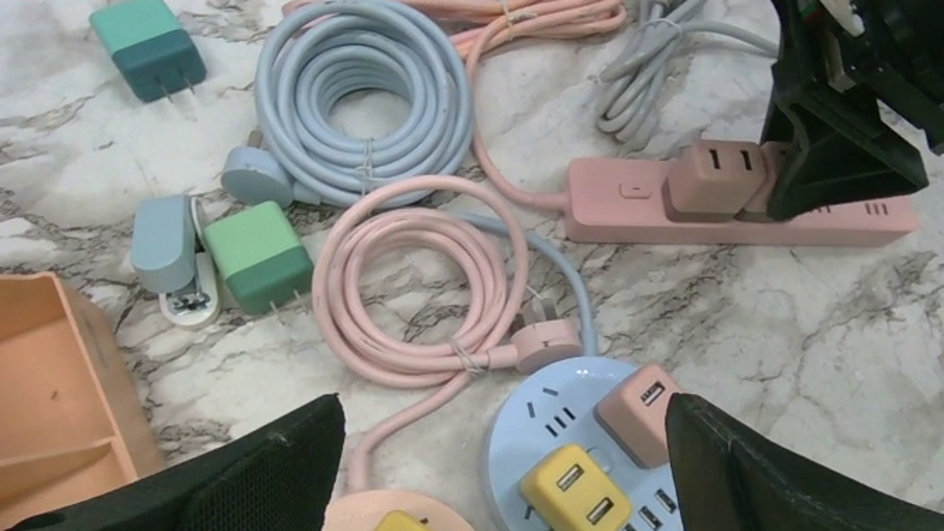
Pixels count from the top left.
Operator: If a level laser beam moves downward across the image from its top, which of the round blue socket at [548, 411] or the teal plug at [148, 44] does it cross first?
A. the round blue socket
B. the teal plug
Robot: B
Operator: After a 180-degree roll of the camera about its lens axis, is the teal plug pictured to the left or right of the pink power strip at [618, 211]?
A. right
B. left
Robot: A
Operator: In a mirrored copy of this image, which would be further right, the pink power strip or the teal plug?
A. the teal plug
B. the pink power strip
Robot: A
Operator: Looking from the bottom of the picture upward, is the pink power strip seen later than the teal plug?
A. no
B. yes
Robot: A
